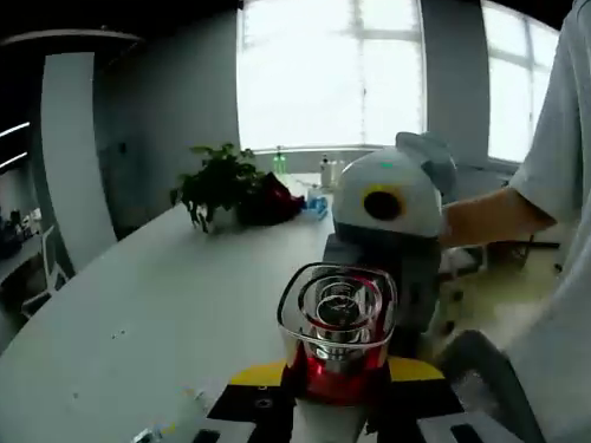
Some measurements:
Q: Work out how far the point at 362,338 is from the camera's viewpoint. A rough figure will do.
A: 8 centimeters.
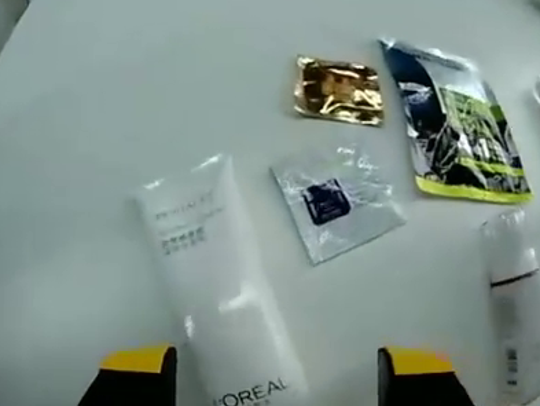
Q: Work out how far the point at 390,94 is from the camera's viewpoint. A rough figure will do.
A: 19 centimeters.
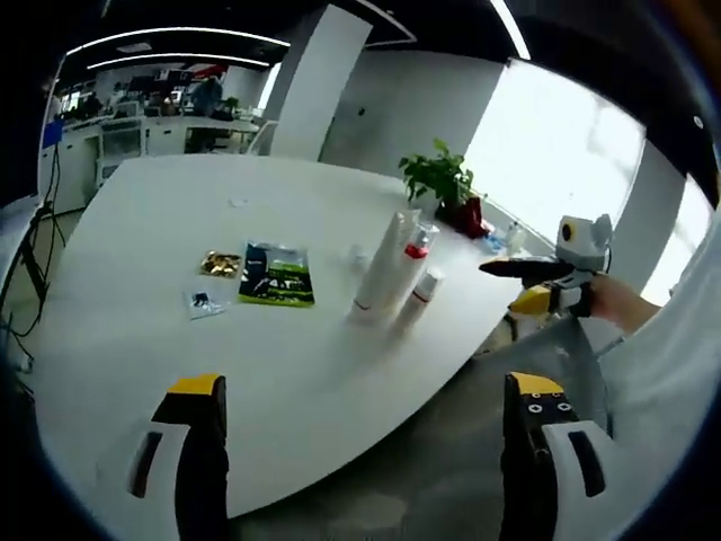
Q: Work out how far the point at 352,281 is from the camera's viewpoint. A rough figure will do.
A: 45 centimeters.
